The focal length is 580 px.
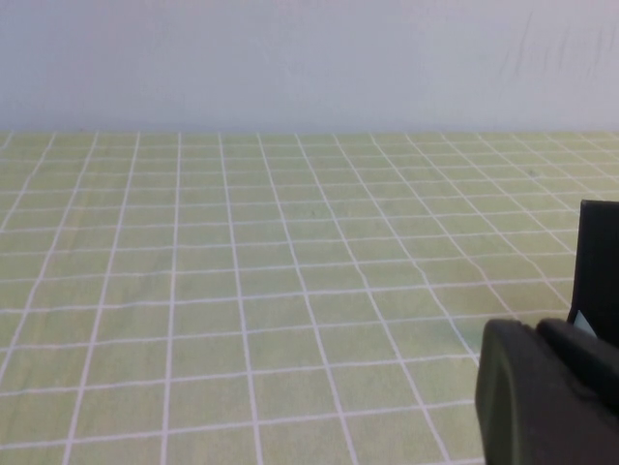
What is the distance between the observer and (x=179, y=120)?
30.98 inches

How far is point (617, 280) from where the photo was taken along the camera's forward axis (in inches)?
14.37

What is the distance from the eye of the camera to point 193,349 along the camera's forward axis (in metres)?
0.41

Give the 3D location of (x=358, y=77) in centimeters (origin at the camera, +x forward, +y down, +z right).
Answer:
(77.5, -21.5, 6.9)

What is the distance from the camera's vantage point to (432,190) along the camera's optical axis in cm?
66.2

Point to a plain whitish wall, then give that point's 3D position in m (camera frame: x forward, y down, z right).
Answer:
(291, 58), at (0.753, -0.234, -0.018)

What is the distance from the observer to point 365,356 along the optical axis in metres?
0.40

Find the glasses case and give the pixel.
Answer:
(599, 266)

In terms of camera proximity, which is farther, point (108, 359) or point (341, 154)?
point (341, 154)

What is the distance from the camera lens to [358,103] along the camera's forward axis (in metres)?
0.80

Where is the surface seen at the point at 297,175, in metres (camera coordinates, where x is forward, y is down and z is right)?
(0.689, -0.076, -0.010)

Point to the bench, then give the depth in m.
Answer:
[243,292], 0.469 m

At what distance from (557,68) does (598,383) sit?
2.626 ft

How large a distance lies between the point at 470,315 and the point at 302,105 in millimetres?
436

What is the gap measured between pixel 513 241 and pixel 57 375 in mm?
407

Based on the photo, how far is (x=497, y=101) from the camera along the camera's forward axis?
81.2 centimetres

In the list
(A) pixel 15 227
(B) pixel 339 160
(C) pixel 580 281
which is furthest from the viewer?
(B) pixel 339 160

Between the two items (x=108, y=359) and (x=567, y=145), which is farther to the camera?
(x=567, y=145)

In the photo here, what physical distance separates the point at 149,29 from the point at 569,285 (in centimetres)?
55.2

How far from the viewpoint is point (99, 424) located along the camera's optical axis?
0.34 m
